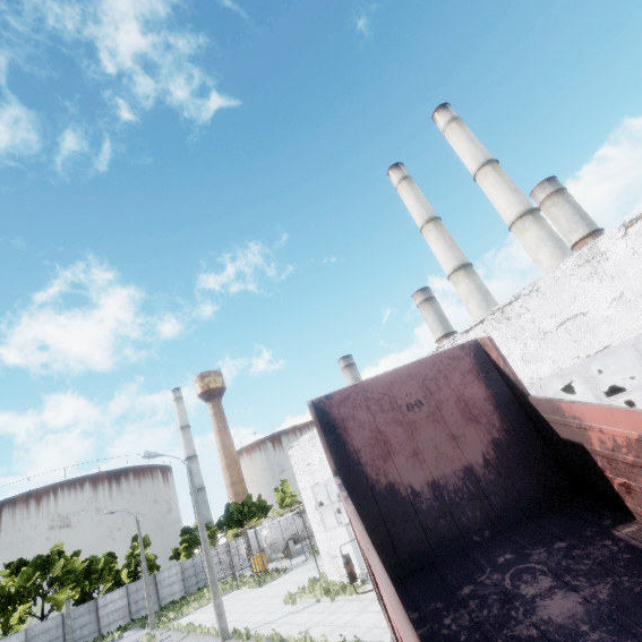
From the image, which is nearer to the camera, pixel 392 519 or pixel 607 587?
pixel 607 587

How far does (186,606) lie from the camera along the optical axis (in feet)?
104

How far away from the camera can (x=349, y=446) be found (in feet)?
17.3

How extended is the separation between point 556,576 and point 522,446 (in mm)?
1802

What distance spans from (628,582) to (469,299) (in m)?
32.3

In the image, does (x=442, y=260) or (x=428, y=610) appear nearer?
(x=428, y=610)

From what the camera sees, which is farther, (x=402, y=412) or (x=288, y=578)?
(x=288, y=578)

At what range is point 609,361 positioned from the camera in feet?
70.0

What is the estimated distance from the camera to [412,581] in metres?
4.29

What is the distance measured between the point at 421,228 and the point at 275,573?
3507 cm

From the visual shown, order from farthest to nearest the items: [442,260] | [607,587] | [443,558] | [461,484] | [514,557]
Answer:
[442,260], [461,484], [443,558], [514,557], [607,587]

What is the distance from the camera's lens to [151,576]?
41.3 m

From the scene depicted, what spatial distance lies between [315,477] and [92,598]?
4260 cm

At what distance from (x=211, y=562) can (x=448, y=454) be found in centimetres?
1982

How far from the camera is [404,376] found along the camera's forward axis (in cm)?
578

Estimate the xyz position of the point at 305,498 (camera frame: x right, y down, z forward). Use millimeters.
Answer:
(-933, 10867, 21754)

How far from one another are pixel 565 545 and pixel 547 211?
82922 millimetres

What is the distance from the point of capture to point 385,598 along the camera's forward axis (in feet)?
8.09

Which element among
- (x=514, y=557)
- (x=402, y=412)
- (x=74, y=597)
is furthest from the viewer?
(x=74, y=597)

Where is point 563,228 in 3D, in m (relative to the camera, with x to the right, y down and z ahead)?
(46.37, -17.56, 69.15)

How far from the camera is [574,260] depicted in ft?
35.5

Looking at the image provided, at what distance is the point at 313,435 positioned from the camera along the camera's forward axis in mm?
21023

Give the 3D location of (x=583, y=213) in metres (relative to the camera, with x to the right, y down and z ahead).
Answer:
(49.04, -19.87, 67.50)
